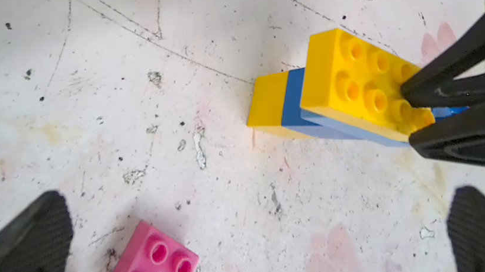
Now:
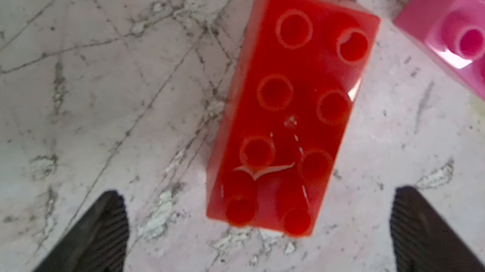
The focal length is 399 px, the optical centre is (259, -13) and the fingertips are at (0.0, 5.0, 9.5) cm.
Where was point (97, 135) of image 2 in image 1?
out of view
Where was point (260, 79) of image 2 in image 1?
out of view
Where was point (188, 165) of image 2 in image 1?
out of view
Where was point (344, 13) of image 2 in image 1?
out of view
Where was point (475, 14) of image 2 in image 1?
[143, 270]
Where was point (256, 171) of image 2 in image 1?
out of view
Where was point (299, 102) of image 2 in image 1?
out of view
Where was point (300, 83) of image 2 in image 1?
out of view
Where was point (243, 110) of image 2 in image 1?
out of view
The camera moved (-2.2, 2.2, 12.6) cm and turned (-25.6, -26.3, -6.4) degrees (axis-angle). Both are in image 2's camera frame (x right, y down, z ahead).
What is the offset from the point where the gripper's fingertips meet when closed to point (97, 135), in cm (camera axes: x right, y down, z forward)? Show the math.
Same point in image 1: out of view, so can't triangulate
Depth ≈ 12.2 cm
Right of the camera ≈ -5.0 cm
Down from the camera ≈ 4.2 cm
Offset = (right, down, depth) − fingertips = (-5.0, 4.2, 12.2) − (0.0, 5.0, 9.5) = (-5.0, -0.8, 2.7) cm
Is that point where the fingertips would close? no
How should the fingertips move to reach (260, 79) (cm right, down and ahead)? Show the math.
Same point in image 1: out of view, so can't triangulate
Depth ≈ 10.3 cm
Right of the camera ≈ 0.0 cm
Down from the camera ≈ 2.2 cm
Offset = (right, down, depth) − fingertips = (0.0, 2.2, 10.3) − (0.0, 5.0, 9.5) = (0.0, -2.8, 0.8) cm
Is that point where the fingertips would close? no
